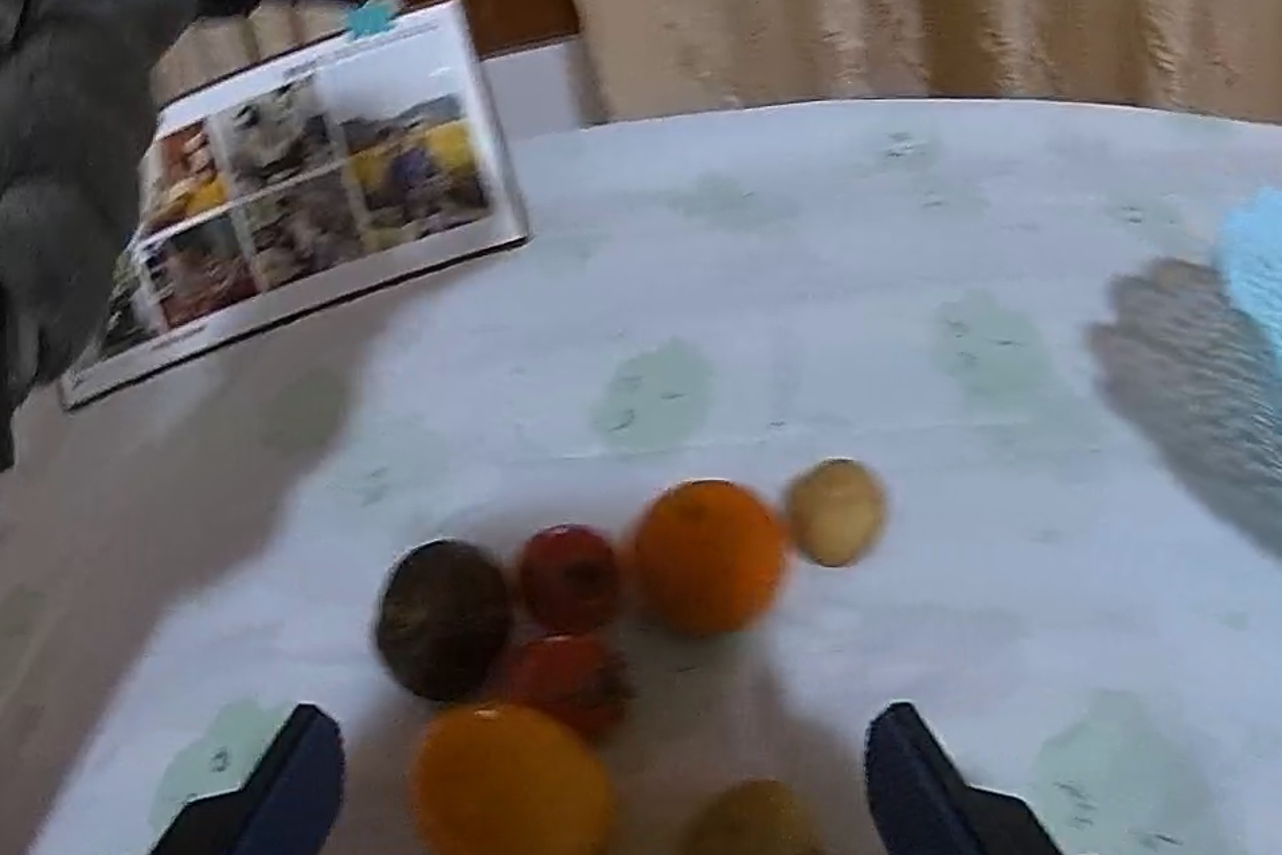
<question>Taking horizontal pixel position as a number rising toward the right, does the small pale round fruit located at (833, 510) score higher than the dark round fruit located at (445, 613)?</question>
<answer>yes</answer>
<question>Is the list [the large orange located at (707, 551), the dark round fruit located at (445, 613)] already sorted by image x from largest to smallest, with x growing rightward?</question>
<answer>yes</answer>
